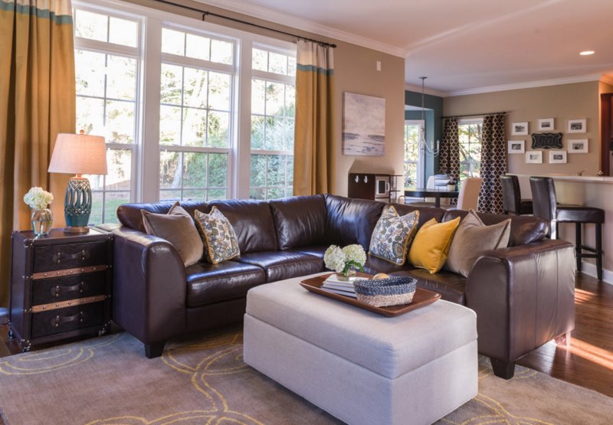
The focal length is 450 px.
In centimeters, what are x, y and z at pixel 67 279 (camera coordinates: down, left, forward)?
(41, 146, 277)

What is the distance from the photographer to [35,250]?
8.71ft

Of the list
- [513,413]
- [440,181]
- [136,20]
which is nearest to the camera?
[513,413]

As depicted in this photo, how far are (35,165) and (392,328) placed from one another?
285cm

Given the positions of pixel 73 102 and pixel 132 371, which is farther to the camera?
pixel 73 102

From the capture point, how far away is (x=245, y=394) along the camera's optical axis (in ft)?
7.00

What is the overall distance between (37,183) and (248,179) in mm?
1941

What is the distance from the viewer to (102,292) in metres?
2.89

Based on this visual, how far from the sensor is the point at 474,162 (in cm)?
865

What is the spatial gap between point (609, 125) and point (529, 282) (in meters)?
6.49

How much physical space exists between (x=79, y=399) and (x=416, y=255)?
7.05ft

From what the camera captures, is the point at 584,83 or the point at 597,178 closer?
the point at 597,178

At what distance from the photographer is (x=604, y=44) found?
223 inches

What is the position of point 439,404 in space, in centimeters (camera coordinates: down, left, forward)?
(79, -55, 186)

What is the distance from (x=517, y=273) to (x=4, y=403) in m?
2.50

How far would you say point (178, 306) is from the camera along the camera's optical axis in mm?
2639

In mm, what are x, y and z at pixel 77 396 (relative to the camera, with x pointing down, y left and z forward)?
(850, 1057, 2090)

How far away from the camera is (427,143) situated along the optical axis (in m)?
8.80

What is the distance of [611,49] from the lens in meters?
5.88

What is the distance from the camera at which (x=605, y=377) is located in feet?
7.88

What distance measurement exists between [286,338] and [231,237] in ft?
4.41

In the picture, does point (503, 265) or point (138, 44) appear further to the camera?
point (138, 44)

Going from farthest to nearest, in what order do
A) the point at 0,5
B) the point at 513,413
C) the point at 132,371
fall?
the point at 0,5, the point at 132,371, the point at 513,413
